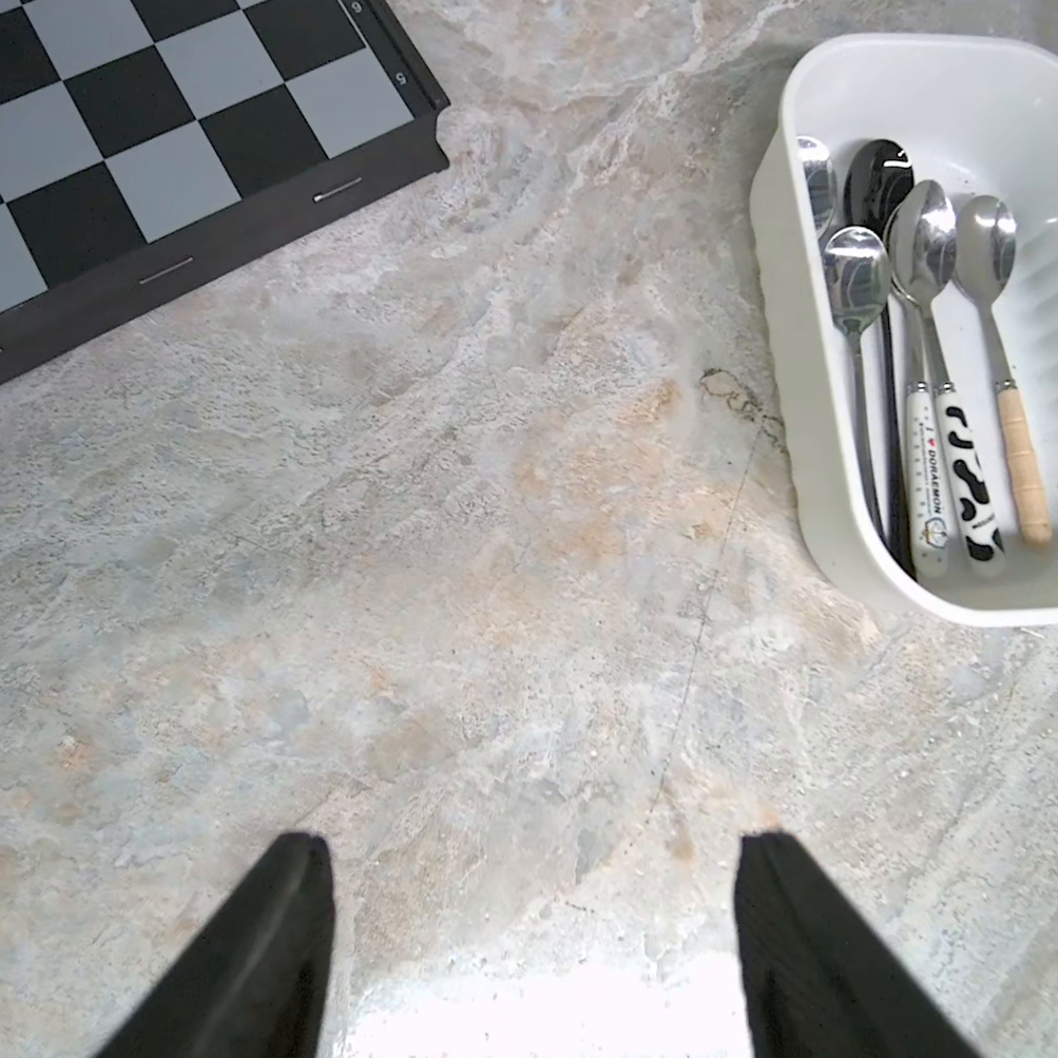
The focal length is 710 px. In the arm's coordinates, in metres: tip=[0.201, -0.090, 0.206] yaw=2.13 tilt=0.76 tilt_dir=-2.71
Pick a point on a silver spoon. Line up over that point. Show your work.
Silver spoon: pixel (986, 229)
Going straight down, the gripper lands at: (477, 749)
Gap right in the image ≈ 0.253 m
Gap up in the image ≈ 0.230 m
Image right, in the arm's axes = (cos(yaw), sin(yaw)) = (cos(2.13), sin(2.13)) = (-0.531, 0.848)
Image up, in the arm's axes = (-sin(yaw), cos(yaw)) = (-0.848, -0.531)
Move = gap right × image right + gap up × image up = 0.253 × (-0.531, 0.848) + 0.230 × (-0.848, -0.531) = (-0.329, 0.092) m
New position = tip + move = (0.201, -0.090) + (-0.329, 0.092) = (-0.128, 0.002) m
Length of the move = √((-0.329)² + 0.092²) = 0.342 m
Already lined up (within 0.02 m)? 0.342 ≥ 0.02, so no
